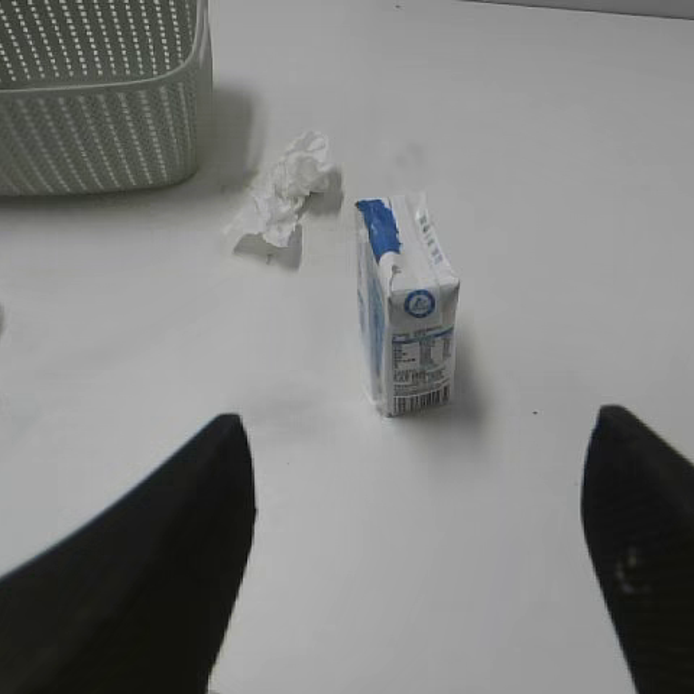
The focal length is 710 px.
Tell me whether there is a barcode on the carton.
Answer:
Yes, there is a barcode near the bottom of the carton.
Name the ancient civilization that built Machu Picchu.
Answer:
Machu Picchu was built by the Inca civilization.
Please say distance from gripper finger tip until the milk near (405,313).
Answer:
approximately 0.199 m
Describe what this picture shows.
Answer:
A small white and blue carton stands on a pale surface between two dark gripper fingers, with a crumpled white tissue and a perforated basket behind it.
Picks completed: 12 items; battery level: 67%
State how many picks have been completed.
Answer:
12 items
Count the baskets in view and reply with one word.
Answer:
One
